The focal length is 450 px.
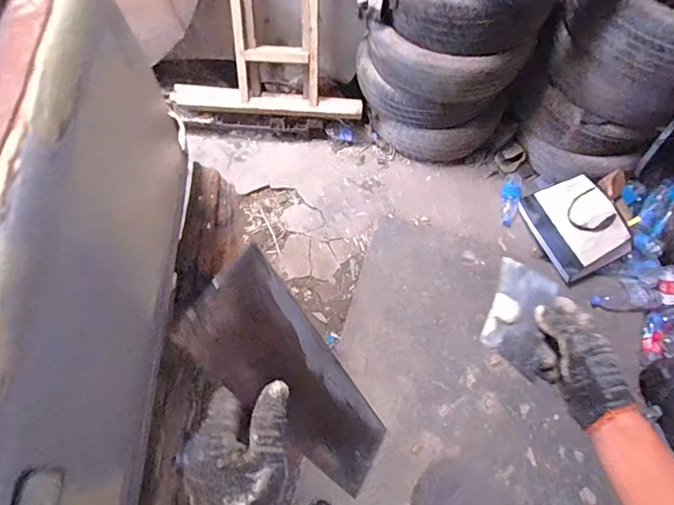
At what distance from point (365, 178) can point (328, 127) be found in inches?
10.33

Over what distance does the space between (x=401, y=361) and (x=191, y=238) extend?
31.14 inches

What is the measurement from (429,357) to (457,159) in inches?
31.46

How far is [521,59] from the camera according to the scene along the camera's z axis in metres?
1.497

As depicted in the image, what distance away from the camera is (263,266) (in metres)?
0.336

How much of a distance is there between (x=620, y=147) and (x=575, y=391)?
1.405 metres

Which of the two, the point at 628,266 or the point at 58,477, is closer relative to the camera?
the point at 58,477

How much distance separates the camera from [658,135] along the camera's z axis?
4.674ft

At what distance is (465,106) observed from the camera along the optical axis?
5.403ft

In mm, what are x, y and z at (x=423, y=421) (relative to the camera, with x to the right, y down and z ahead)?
(252, 496, 1306)

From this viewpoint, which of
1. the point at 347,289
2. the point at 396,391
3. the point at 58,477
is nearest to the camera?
the point at 58,477

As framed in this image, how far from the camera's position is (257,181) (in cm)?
175.5

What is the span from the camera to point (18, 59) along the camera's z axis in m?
0.448

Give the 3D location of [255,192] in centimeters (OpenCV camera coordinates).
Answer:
(-31.3, -23.0, 172.5)

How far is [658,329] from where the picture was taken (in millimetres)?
1322

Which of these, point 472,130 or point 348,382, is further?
point 472,130

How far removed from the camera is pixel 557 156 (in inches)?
64.99

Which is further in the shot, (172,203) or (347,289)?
(347,289)

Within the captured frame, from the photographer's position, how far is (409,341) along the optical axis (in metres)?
1.453

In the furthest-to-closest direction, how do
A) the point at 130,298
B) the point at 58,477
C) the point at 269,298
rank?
1. the point at 130,298
2. the point at 58,477
3. the point at 269,298

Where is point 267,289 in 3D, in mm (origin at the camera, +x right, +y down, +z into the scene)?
(-52, 28, 341)

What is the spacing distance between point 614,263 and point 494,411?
2.058 feet

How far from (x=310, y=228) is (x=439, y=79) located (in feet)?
2.240
